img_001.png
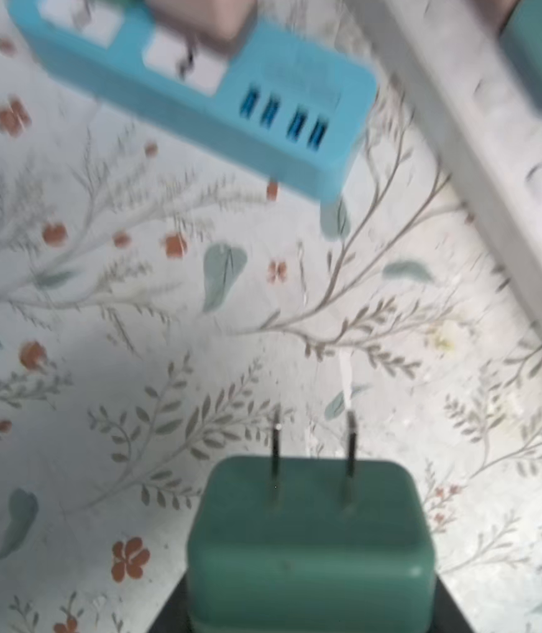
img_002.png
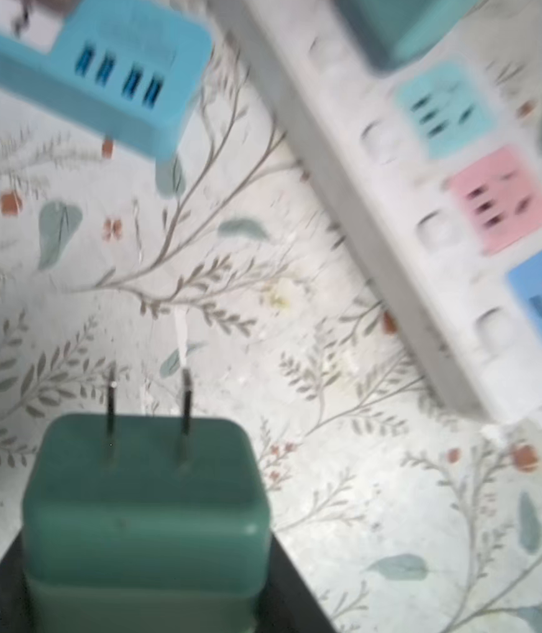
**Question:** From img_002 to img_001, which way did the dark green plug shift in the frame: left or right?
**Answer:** right

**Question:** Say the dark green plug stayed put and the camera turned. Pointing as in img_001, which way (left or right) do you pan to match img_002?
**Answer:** right

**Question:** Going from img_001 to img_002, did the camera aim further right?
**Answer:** yes

